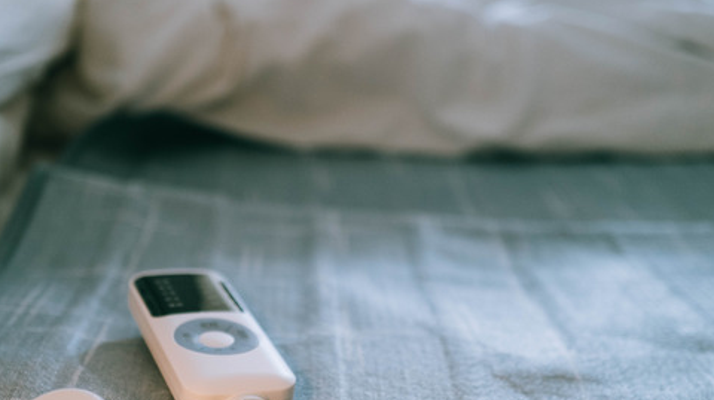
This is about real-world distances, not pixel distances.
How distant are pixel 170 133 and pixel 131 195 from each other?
0.22 m

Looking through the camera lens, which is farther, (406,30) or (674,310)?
(406,30)

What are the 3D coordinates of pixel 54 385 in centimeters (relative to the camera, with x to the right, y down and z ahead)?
(-15, 9, 38)

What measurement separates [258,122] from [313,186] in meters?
0.13

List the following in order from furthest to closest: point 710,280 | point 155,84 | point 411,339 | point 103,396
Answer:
point 155,84 → point 710,280 → point 411,339 → point 103,396

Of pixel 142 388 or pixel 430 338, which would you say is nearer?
pixel 142 388

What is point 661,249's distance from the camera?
641 millimetres

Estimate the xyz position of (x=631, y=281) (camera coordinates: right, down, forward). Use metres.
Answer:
(0.20, 0.06, 0.57)

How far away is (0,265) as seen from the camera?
0.51m

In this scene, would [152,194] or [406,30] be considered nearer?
[152,194]

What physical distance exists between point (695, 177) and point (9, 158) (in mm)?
665

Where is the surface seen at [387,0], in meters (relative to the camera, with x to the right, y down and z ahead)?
(0.03, -0.21, 0.81)

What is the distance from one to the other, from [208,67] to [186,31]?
42mm

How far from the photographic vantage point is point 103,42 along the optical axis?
2.51ft

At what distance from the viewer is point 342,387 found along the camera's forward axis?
41 cm

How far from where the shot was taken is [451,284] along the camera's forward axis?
0.56 meters

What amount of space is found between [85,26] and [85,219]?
0.27 meters

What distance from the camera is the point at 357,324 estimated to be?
48 cm

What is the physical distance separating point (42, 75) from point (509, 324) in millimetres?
515

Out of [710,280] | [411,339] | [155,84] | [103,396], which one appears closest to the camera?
[103,396]

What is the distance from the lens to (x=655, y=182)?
0.79 metres

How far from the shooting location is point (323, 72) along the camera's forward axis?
2.70 feet

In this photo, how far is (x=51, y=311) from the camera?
463mm
